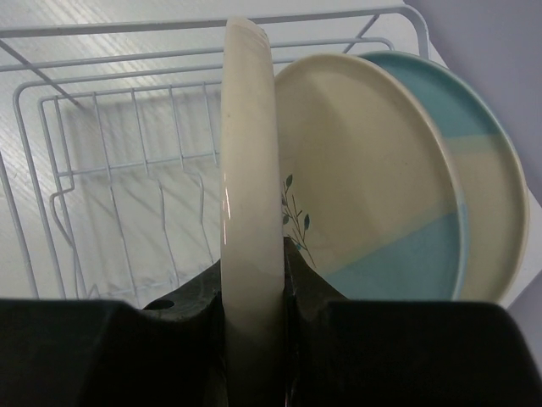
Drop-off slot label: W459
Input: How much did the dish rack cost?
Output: The photo doesn't show what the rack cost, so I can't tell.
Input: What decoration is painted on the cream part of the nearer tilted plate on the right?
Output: It has a thin plant sprig with small dark leaves.
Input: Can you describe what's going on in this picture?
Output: A white wire rack holds round plates in cream and blue, standing up toward the right side. A pale, smooth object stands upright in the middle, in front of the dark gripper at the bottom. The left part of the rack looks empty.
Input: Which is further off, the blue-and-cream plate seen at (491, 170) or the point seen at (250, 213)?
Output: the blue-and-cream plate
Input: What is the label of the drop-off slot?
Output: The drop-off slot is labelled W459.
